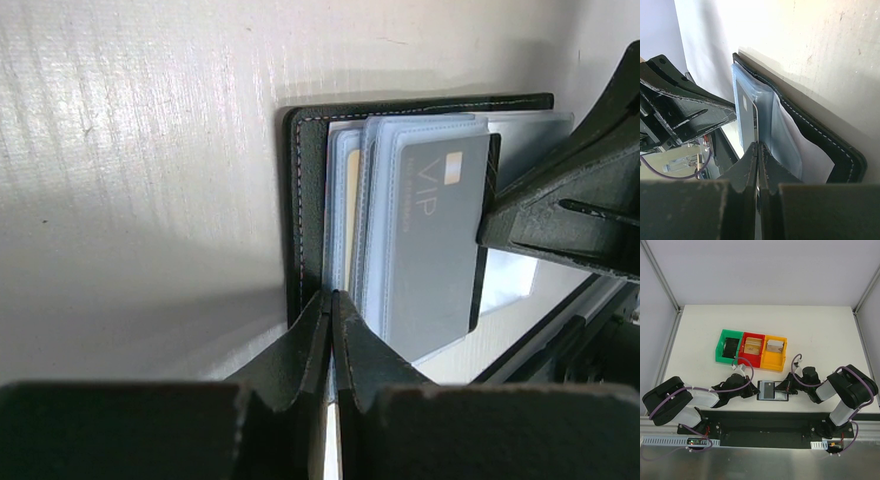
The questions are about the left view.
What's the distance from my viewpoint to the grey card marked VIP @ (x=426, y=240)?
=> Roughly 15.4 centimeters.
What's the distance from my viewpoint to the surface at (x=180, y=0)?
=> Roughly 9.7 centimeters.
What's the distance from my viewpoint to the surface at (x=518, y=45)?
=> Roughly 19.6 centimeters.
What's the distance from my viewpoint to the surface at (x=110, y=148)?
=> Roughly 9.4 centimeters.
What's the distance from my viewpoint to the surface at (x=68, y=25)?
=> Roughly 8.5 centimeters.
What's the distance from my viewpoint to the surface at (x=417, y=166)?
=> Roughly 14.0 centimeters.
